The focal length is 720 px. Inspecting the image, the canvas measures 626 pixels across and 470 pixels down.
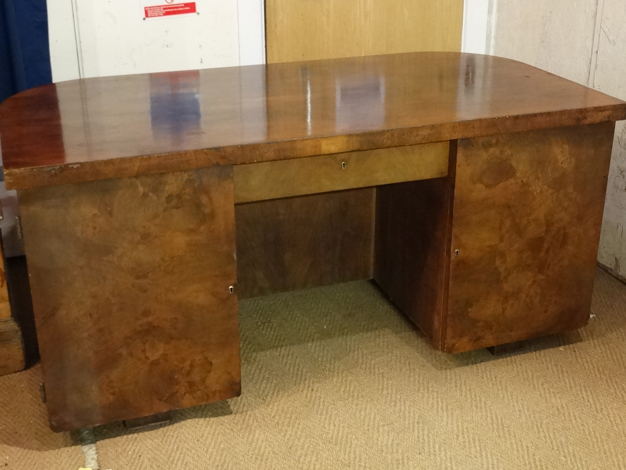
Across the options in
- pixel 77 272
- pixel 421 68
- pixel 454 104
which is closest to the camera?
pixel 77 272

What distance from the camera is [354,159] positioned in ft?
5.01

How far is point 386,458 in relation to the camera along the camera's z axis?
1.52 m

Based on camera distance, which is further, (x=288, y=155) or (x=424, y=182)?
(x=424, y=182)

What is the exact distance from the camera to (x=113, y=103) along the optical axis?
5.55ft

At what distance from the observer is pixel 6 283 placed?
1.76m

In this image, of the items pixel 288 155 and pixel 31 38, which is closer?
pixel 288 155

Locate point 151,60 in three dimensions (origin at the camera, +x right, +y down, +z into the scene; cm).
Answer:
(-54, -58, 240)

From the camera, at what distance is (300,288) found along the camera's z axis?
219cm

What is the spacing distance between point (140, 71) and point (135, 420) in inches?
49.0

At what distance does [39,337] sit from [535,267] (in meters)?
1.13

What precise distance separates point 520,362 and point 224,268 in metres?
0.83

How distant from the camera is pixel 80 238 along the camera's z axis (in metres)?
1.37

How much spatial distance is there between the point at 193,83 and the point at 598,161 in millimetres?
1026

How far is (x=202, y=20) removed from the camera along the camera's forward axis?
241cm

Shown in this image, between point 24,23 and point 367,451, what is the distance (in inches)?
62.2

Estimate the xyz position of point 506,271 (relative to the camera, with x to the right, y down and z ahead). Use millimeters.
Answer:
(464, 88, 1729)

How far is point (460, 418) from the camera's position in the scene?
64.5 inches

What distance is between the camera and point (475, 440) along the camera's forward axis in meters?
1.57

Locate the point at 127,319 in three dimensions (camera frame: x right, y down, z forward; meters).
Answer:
(-0.37, 0.17, 1.45)

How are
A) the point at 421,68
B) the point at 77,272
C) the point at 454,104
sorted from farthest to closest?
the point at 421,68, the point at 454,104, the point at 77,272

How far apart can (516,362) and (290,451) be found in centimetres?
66

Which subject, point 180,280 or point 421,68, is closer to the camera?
point 180,280
